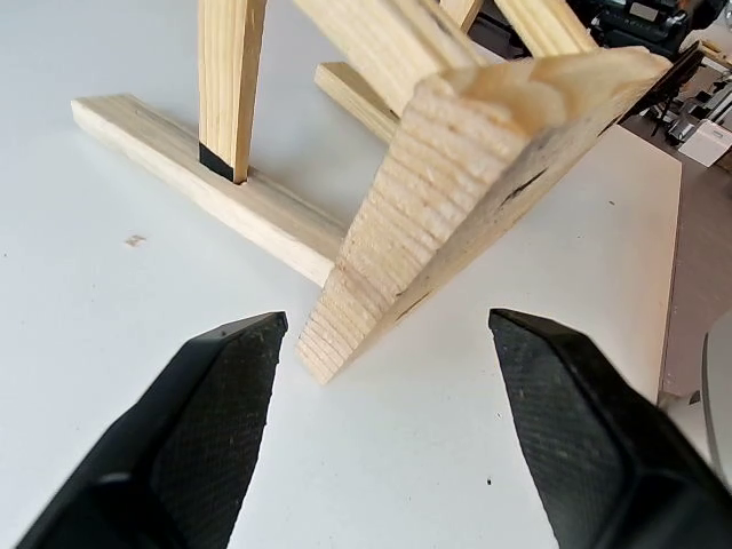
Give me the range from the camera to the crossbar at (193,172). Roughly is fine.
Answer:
20 centimetres
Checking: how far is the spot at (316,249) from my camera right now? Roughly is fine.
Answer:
19 centimetres
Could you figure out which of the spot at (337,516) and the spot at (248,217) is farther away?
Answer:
the spot at (248,217)
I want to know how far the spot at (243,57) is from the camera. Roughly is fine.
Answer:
16 centimetres
